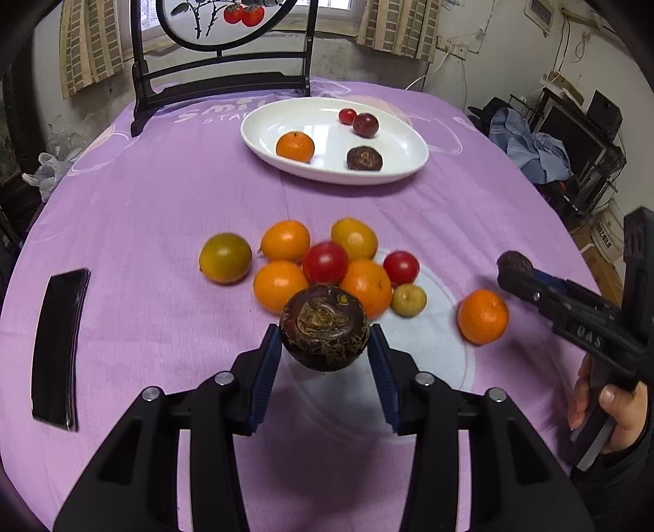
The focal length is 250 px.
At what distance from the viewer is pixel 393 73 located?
0.87m

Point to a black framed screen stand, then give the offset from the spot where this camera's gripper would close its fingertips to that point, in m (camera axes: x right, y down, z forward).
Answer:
[221,88], offset (-0.201, -0.392, 0.241)

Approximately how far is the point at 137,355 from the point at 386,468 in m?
0.19

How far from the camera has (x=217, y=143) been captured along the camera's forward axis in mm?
294

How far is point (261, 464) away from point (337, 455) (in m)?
0.05

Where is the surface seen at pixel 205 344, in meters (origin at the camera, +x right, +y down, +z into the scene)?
(-0.083, 0.053, 0.158)

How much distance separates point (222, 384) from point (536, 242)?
39.7cm

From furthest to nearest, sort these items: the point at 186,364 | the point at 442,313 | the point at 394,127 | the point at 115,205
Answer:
1. the point at 394,127
2. the point at 115,205
3. the point at 442,313
4. the point at 186,364

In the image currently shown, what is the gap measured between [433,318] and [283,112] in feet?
1.18

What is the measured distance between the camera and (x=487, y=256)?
0.24 m

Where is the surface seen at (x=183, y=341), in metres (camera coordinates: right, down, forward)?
(-0.102, 0.052, 0.157)

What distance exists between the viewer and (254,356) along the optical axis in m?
0.09

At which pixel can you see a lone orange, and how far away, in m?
(482,316), 0.162 m

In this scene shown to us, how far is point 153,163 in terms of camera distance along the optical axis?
264 millimetres

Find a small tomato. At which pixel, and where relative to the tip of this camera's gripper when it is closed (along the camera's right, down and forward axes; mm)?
(348, 116), offset (39, -280, 216)

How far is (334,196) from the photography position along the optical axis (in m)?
0.26

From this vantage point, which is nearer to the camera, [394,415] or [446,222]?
[394,415]

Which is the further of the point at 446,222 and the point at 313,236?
the point at 446,222

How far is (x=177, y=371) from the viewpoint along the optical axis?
14.4cm

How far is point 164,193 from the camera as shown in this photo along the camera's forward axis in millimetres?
233

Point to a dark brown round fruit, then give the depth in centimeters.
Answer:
[325,332], 10.6 centimeters

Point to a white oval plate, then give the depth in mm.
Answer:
(262, 127), 309 mm
